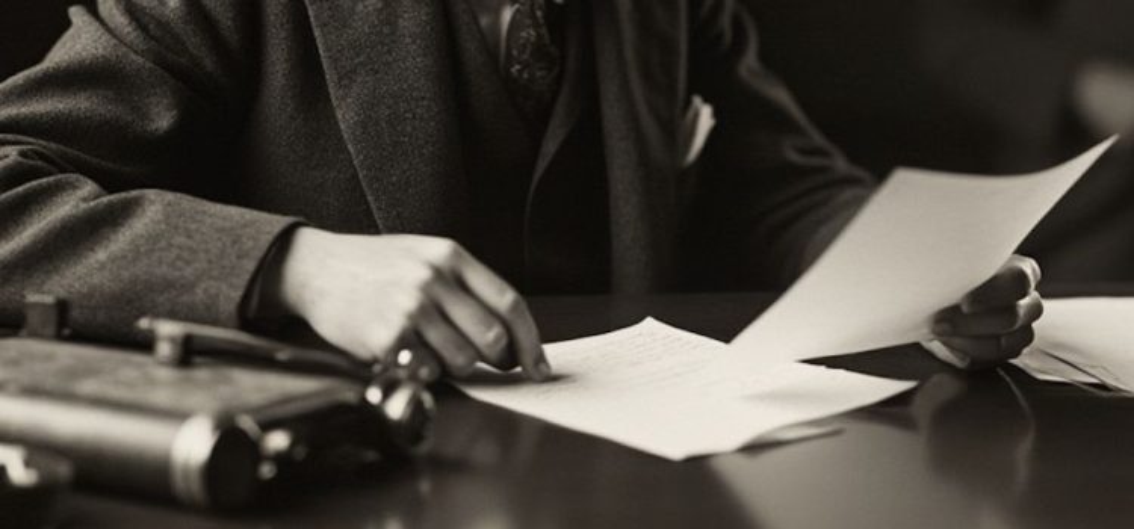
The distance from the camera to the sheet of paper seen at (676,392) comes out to 4 feet.
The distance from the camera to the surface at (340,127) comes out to 6 feet.
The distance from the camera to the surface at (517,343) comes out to 4 feet.
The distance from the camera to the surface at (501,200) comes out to 6 feet.
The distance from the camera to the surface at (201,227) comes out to 5 feet.
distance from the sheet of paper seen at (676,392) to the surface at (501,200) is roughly 2 feet
